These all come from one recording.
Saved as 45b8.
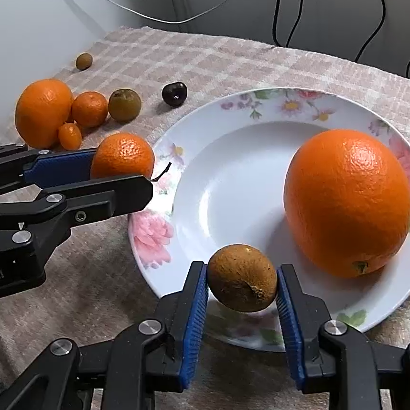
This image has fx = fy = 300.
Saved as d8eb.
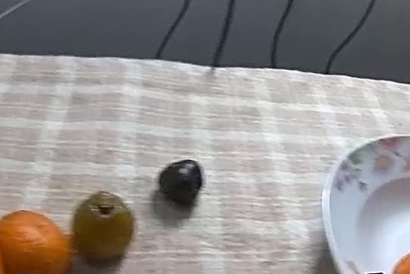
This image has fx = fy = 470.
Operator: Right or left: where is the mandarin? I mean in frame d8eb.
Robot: Left
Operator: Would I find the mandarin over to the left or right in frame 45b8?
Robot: Left
